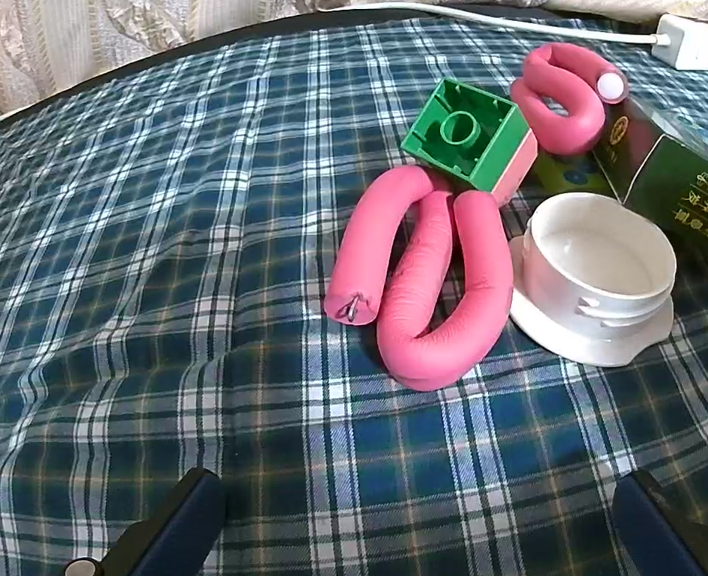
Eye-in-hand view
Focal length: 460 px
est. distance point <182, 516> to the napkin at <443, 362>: not found
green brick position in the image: <469, 141>
